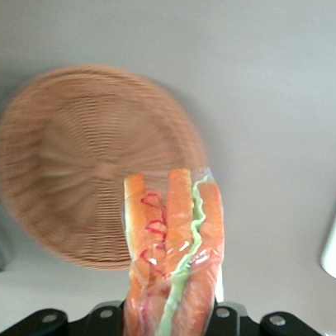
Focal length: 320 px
**Question:** What's the depth of the basket located at [86, 163] in this frame?
1: 19 in
2: 10 in
**Answer:** 1

**Question:** I want to know how far the sandwich located at [171, 261] is from the basket located at [86, 163].
1: 3 in
2: 1 in
3: 16 in
4: 7 in
**Answer:** 3

**Question:** Checking: how far is pixel [1, 253] from pixel [106, 219]?
1: 8 in
2: 12 in
**Answer:** 1

**Question:** Estimate depth: pixel [164, 144].
1: 18 in
2: 39 in
3: 4 in
4: 9 in
**Answer:** 1

